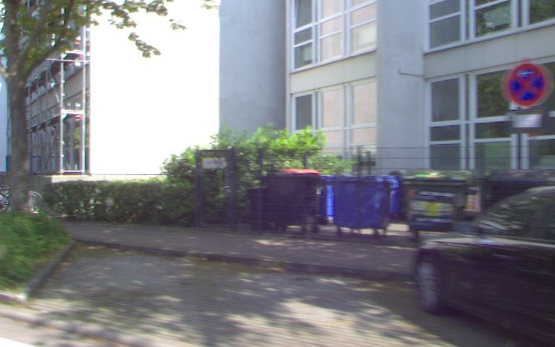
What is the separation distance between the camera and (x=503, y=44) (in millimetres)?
15863

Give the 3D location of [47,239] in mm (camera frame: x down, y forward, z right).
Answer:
(1221, 11410, -4426)

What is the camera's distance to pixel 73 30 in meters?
12.5

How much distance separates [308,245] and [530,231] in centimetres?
715

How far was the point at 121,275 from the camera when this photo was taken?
897 centimetres

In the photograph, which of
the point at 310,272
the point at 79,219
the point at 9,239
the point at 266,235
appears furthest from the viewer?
the point at 79,219

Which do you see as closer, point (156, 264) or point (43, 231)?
point (156, 264)

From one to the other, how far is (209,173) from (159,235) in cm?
231

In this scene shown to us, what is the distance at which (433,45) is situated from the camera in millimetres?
18729

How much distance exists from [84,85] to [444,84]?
40.4 ft

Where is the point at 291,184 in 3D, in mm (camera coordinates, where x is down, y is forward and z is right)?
(241, 13148, 311)

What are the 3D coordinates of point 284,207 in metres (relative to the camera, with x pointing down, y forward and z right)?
(0.73, 13.23, 0.16)

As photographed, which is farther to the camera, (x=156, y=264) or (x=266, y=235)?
(x=266, y=235)

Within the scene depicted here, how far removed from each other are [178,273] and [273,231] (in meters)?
4.38

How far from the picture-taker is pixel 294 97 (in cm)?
2235

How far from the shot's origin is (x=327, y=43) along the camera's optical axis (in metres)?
23.2

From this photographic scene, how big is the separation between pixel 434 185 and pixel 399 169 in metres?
6.50

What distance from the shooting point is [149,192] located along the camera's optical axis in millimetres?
15748

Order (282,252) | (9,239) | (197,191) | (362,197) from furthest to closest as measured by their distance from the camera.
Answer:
(197,191)
(362,197)
(282,252)
(9,239)

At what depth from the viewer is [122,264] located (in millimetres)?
10254

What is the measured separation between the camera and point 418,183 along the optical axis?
1171cm

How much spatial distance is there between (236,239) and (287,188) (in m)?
1.56

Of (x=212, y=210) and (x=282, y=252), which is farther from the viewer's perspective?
(x=212, y=210)
